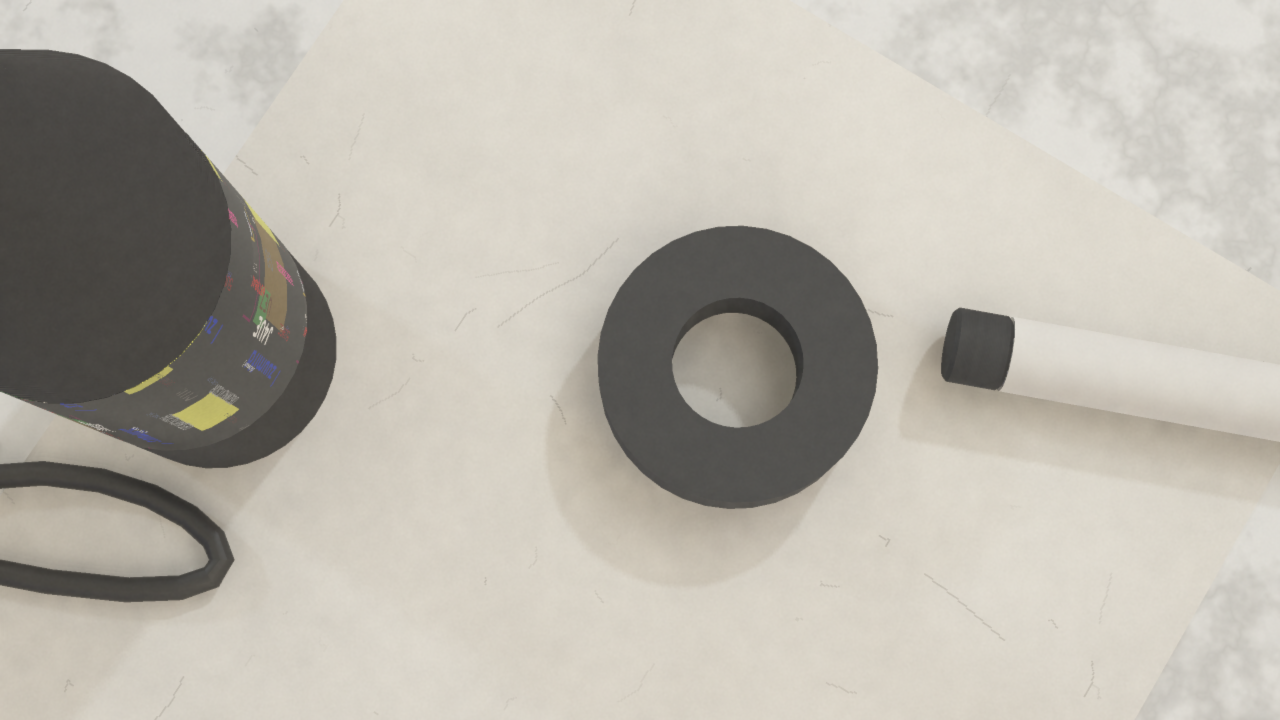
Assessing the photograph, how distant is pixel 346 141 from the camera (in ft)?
1.445

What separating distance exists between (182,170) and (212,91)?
15.9 centimetres

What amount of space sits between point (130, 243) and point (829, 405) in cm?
18.7

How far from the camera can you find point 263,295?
1.137 ft

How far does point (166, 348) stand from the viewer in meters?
0.306

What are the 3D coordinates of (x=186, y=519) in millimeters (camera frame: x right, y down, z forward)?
(-112, 39, 418)

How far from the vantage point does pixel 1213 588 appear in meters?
0.422

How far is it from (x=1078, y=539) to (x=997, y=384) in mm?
45

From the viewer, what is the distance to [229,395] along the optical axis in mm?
357

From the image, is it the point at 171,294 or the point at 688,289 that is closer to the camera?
the point at 171,294

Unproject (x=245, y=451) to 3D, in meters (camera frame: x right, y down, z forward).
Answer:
(-0.095, 0.022, 0.410)

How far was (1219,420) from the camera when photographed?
414 millimetres

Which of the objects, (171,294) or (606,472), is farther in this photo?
(606,472)

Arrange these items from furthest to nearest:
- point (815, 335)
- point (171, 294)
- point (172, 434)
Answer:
point (815, 335)
point (172, 434)
point (171, 294)

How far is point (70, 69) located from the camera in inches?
11.04

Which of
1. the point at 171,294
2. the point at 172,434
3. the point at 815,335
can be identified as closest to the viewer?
the point at 171,294

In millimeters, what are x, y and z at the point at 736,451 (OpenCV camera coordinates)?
(23, 22, 408)

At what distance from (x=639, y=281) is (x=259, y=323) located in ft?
0.340

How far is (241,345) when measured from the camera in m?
0.342

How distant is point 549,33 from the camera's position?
44.6 centimetres

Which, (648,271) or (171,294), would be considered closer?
(171,294)

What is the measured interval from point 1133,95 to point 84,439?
0.932 feet

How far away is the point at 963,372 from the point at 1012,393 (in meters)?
0.016
